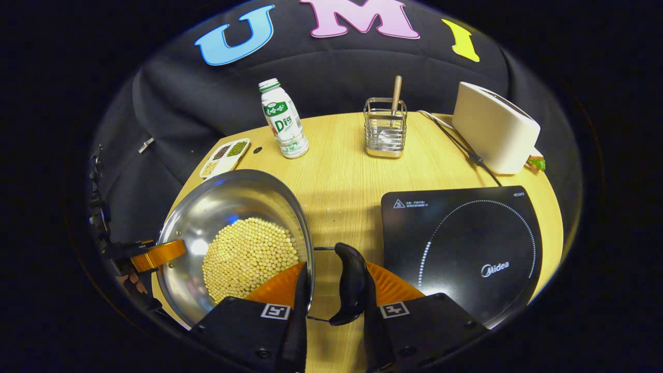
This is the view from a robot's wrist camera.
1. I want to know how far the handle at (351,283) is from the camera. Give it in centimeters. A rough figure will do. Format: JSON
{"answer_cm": 10}
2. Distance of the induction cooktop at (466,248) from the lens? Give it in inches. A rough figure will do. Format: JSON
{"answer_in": 5}
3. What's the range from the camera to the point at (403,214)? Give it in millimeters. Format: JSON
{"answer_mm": 184}
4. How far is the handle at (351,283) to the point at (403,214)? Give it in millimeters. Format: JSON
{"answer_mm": 117}
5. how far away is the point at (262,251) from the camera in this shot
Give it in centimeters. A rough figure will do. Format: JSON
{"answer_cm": 19}
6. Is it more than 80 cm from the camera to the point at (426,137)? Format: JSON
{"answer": false}
